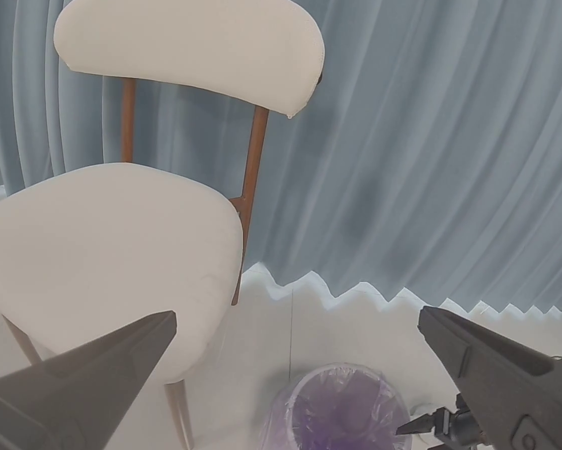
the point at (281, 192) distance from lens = 30.4 in
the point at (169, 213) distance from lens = 15.7 in
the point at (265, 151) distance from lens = 24.9 in
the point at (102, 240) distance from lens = 12.6 in
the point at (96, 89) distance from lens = 21.5 in
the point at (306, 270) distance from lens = 36.1 in
